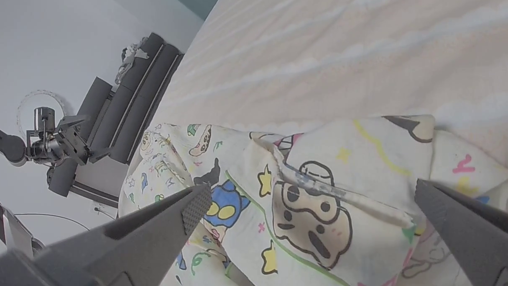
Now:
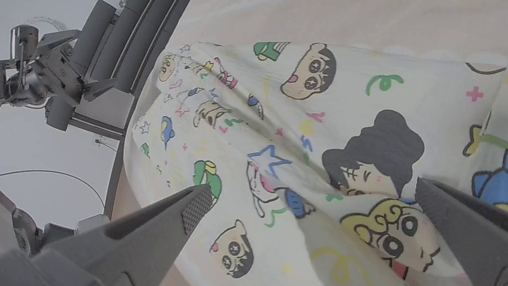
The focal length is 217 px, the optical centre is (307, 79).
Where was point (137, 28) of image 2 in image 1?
[132, 103]
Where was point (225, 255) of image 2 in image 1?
hidden
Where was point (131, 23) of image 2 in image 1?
[125, 98]
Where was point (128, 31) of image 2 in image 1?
[124, 106]
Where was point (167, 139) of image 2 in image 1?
[144, 187]
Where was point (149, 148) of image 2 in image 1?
[133, 195]
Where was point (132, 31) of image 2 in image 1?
[127, 106]
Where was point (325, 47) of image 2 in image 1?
[211, 126]
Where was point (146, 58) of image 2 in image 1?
[140, 131]
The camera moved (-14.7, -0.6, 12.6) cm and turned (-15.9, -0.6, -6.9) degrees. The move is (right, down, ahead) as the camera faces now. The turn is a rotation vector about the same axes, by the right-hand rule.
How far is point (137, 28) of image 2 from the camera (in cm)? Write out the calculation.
Same point in image 1: (132, 103)
Lens distortion: too large to triangulate
Depth ~ 142.2 cm
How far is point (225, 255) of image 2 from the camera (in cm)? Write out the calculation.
Same point in image 1: hidden, so can't triangulate
Depth ~ 13.0 cm
